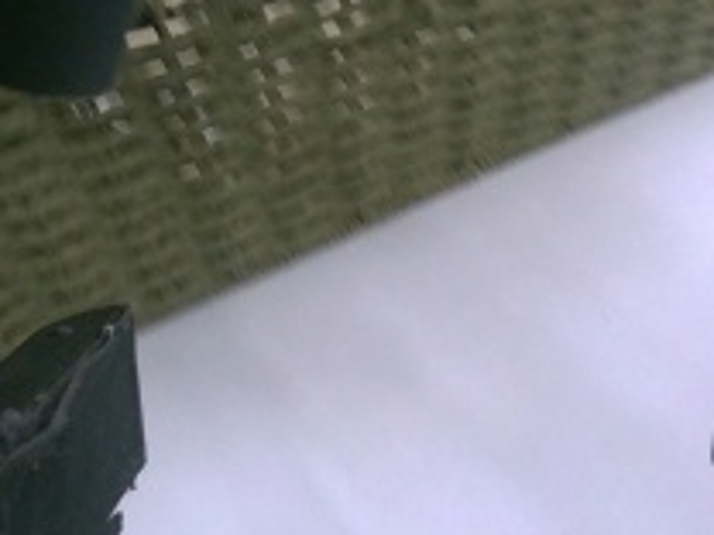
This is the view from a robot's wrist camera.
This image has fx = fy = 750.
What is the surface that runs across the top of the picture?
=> A woven, olive-brown basket-like surface
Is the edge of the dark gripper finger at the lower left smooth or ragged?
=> Ragged and worn
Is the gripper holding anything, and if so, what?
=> No, nothing can be seen held in the gripper.
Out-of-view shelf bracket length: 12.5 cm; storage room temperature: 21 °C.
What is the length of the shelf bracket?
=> 12.5 cm
Is point (420,485) more remote from the camera than point (609,73)? Return a boolean.
=> false
depth from camera for the basket wall at pixel (362,80)
Don't use digits.
=> ten inches
